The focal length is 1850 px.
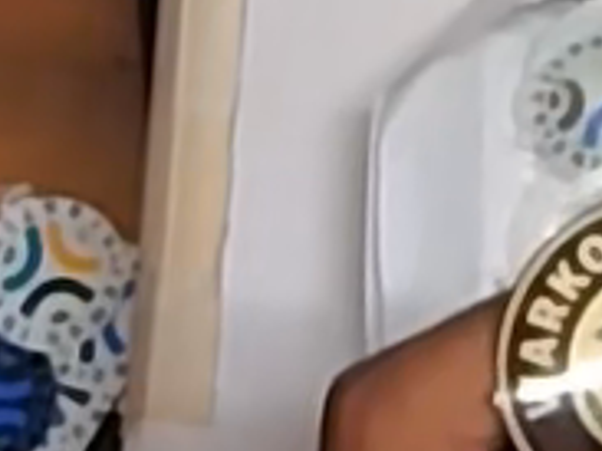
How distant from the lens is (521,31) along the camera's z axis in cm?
56.1

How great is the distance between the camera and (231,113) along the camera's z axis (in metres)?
0.577

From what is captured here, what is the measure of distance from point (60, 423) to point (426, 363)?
0.404 meters

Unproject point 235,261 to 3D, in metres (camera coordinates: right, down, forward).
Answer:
(-0.020, 0.011, 0.575)

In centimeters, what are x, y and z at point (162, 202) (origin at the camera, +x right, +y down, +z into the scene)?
(-4.3, -0.7, 59.0)

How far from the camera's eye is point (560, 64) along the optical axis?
1.828ft

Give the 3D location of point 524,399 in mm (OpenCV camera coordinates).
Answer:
(43, 33, 353)

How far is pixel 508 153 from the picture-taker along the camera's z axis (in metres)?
0.559

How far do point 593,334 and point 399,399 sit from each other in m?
0.039

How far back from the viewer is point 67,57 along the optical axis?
2.488 feet

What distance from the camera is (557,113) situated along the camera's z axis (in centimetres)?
55.4

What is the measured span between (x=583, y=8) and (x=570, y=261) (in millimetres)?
230

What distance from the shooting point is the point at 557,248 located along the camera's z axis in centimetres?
34.5

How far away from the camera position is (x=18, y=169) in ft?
2.492

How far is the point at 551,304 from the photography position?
1.138 feet
